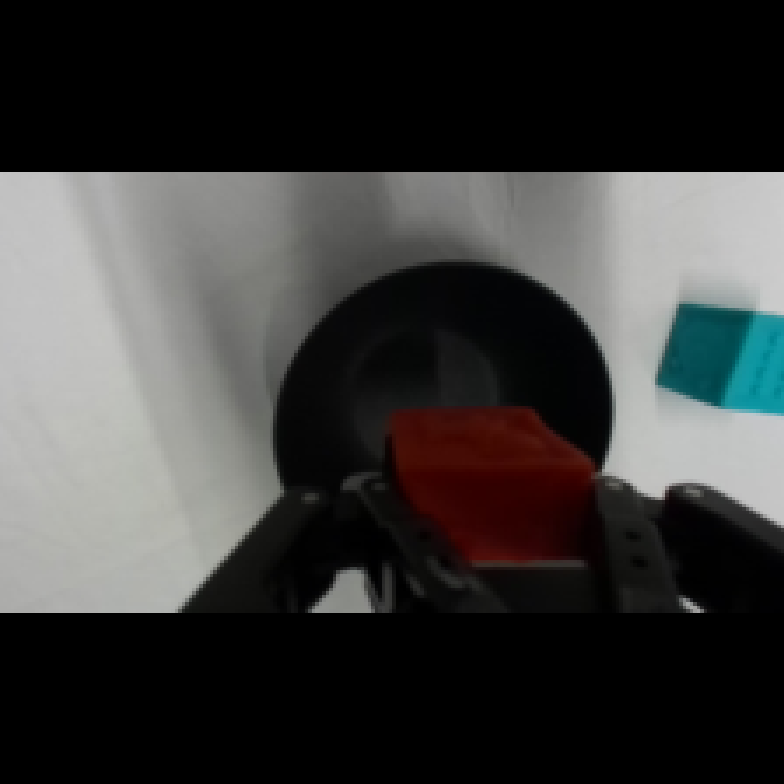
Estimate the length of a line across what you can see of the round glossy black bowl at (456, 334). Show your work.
Real size ~ 15.5 cm
Opposite edges: (284, 384), (605, 358)
Size in pixels = sqrt((605 - 284)**2 + (384 - 358)**2) = 322 px
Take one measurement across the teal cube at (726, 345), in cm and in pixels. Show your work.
Real size ~ 5.0 cm
Opposite edges: (719, 404), (731, 313)
Size in pixels = sqrt((731 - 719)**2 + (404 - 313)**2) = 92 px
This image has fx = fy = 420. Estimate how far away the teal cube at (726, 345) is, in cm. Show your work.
Depth = focal length * real size / size in pixels = 420 * 5.0 / 92 = 22.8 cm
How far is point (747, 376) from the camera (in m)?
0.23
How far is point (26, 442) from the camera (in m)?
0.25
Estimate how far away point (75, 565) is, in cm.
27.7
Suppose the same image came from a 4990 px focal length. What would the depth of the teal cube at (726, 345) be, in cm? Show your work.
Depth = focal length * real size / size in pixels = 4990 * 5.0 / 92 = 271.2 cm
